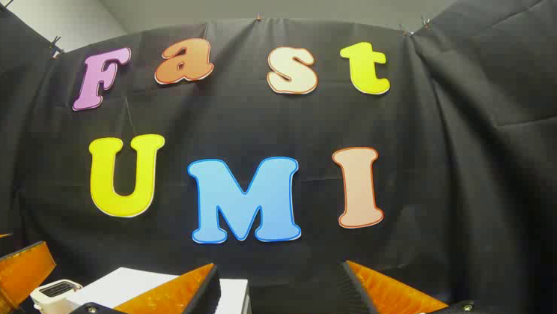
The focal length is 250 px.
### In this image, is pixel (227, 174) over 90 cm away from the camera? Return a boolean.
False

